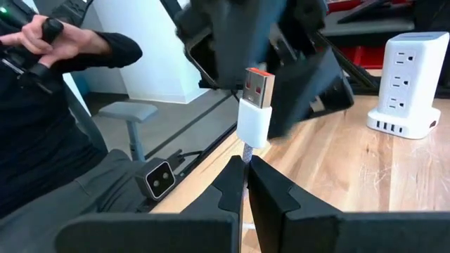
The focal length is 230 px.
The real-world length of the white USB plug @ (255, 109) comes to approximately 1.1in.
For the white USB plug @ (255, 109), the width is 0.5in.
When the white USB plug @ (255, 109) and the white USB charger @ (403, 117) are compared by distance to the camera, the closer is the white USB plug.
